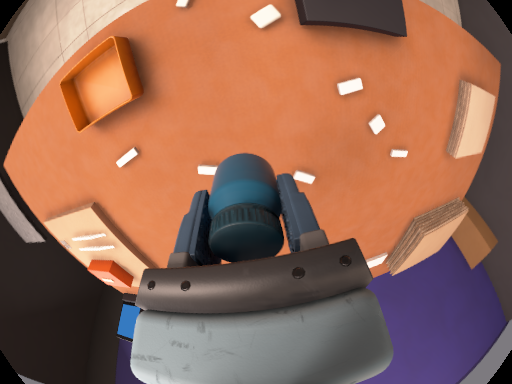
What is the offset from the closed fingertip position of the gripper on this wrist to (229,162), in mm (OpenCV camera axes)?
(-11, -27, -11)

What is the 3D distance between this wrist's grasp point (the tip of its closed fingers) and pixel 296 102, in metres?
0.229

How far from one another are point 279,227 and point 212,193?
0.045 meters

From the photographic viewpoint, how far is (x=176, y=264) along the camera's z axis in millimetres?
75

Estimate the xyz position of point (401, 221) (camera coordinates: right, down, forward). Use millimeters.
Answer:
(564, 114, 537)

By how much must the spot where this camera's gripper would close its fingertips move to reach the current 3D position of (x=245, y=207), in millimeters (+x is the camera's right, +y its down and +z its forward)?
(1, 0, -40)

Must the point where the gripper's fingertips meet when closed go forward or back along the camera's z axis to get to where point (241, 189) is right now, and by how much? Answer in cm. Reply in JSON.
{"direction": "back", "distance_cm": 3.3}

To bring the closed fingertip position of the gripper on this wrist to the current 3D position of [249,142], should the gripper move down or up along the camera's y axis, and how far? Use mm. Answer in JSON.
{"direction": "up", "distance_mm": 97}

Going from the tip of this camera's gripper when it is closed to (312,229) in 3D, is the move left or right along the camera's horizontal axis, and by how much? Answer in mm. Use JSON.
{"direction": "right", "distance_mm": 32}

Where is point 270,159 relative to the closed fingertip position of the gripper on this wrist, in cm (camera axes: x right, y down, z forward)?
(3.5, -7.0, 21.4)

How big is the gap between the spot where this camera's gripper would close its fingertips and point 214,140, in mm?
217

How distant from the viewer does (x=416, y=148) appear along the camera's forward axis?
1.110ft

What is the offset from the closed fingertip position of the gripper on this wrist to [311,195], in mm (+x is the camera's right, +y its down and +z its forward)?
(137, 1, 281)

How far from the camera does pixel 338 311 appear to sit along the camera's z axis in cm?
4.3

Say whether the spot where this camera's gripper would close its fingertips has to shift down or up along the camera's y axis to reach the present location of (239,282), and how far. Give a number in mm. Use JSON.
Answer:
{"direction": "down", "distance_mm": 25}

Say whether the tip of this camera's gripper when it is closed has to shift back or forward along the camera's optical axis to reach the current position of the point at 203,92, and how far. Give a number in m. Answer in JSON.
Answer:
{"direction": "forward", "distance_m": 0.124}

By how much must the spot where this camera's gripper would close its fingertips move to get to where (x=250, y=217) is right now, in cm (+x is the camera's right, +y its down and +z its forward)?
(0.4, 0.4, -4.7)

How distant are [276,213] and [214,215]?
37 mm

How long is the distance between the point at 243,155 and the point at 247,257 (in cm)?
6.7

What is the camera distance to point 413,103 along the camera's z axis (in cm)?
26.4
